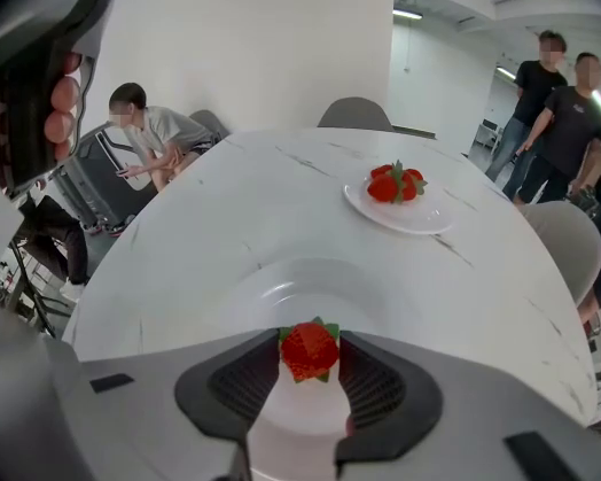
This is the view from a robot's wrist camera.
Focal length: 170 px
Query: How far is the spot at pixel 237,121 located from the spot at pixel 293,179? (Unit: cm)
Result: Around 132.8 cm
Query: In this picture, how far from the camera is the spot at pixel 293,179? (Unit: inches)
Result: Around 10.7 in
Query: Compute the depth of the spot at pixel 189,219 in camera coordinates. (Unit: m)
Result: Around 0.232 m
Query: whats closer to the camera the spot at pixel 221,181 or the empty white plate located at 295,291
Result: The empty white plate located at 295,291
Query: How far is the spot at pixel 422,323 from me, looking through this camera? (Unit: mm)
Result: Around 114 mm
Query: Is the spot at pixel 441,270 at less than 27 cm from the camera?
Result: Yes
